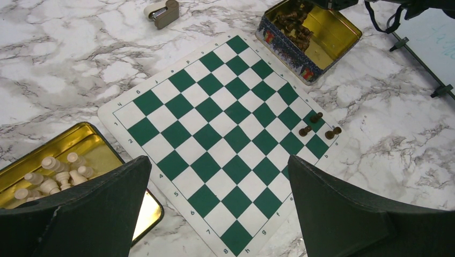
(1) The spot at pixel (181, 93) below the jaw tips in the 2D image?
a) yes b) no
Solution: b)
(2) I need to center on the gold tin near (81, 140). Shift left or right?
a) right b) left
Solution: b)
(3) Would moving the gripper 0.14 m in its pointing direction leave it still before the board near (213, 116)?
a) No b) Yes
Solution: b)
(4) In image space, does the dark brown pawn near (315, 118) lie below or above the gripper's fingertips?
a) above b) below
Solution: a)
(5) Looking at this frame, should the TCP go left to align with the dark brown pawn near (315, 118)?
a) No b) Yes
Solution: a)
